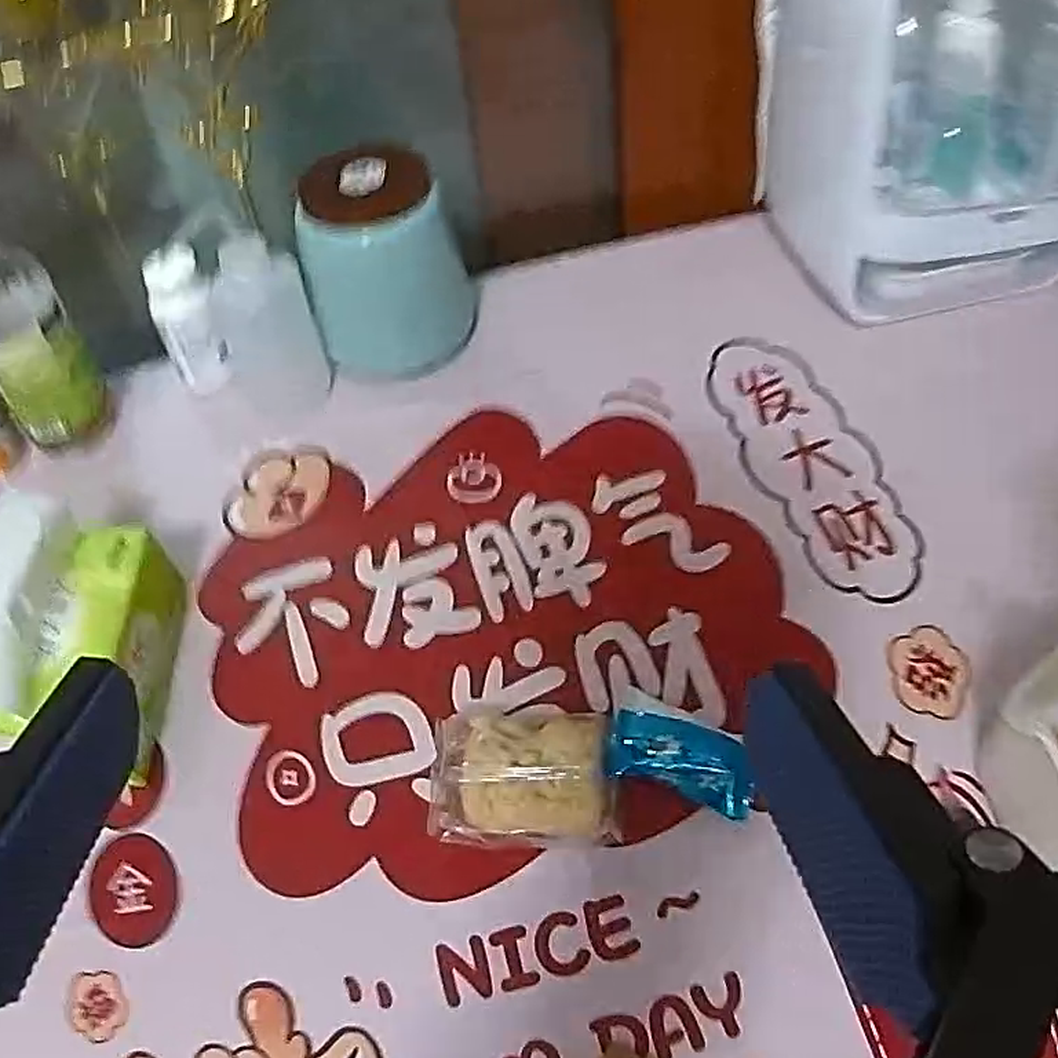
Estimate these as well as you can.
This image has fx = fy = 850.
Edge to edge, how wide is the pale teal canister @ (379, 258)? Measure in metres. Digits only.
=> 0.100
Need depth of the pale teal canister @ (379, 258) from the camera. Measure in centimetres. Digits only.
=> 51.9
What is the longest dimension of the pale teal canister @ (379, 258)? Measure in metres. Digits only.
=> 0.159
